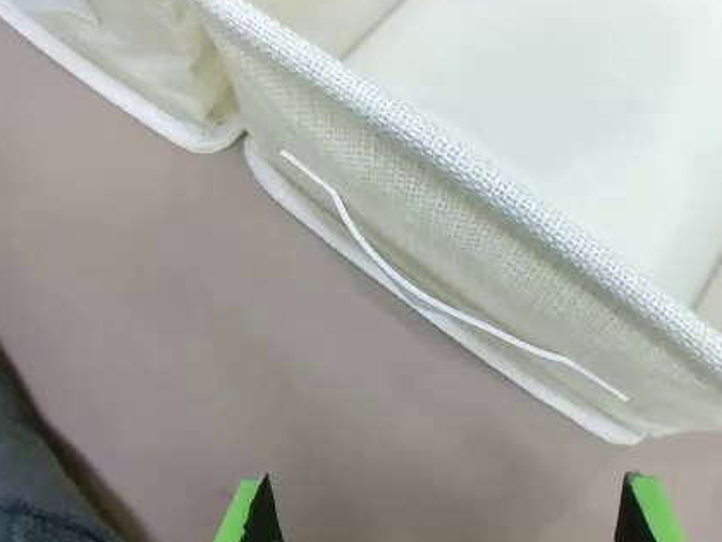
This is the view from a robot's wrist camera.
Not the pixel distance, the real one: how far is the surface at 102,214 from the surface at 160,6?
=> 4.7 inches
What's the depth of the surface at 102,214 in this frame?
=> 10.5 inches
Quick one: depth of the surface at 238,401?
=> 9.8 inches
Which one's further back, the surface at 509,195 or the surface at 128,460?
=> The surface at 128,460
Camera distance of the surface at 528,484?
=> 9.5 inches
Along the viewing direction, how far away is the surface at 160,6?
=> 6.8 inches
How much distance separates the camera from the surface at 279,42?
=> 5.2 inches
